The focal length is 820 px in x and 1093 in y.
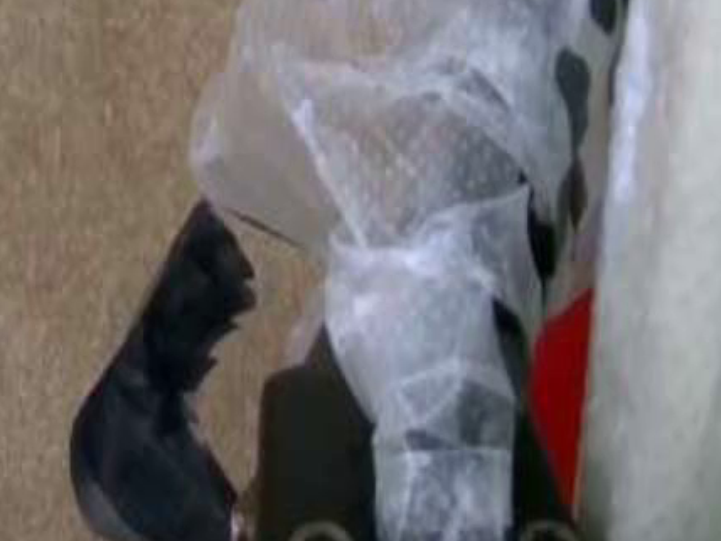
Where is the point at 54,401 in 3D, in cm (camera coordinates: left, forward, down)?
(15.9, 41.5, 5.1)

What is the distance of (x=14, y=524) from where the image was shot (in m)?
0.390

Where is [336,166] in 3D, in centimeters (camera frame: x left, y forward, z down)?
(0.4, 12.1, -1.1)

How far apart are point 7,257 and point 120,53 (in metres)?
0.120

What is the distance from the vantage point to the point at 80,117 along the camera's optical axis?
0.474 metres

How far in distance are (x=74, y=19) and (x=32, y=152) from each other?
7.4 centimetres

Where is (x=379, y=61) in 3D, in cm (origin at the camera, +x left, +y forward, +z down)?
(-0.3, 12.4, -2.3)

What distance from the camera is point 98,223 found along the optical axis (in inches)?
17.91

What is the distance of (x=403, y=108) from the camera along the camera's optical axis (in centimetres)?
12.0

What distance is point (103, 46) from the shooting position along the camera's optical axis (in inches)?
19.44

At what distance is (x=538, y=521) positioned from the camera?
10.4 cm

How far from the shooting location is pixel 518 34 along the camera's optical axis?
123 millimetres

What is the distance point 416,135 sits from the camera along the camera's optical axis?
119 mm

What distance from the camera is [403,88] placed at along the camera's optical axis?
0.121 m
